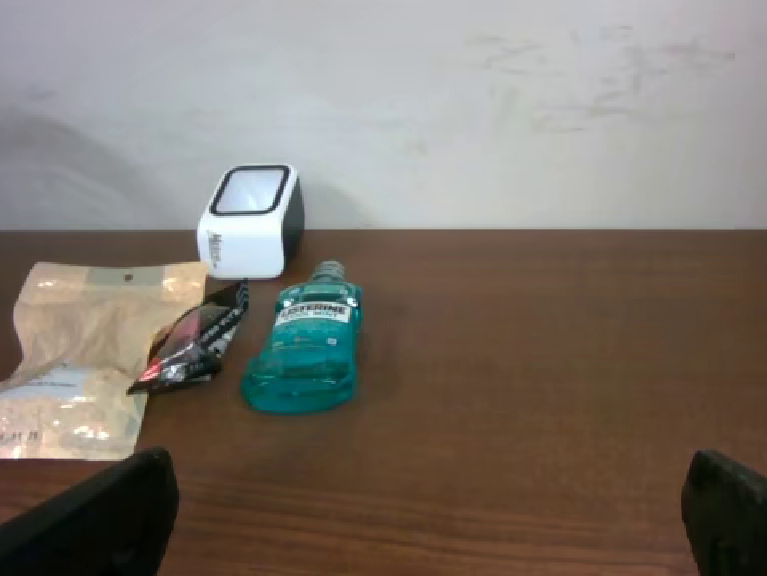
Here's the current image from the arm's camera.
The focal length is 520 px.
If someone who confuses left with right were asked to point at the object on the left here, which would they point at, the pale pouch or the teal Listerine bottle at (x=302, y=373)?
The teal Listerine bottle

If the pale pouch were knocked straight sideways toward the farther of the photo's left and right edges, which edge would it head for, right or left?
Right

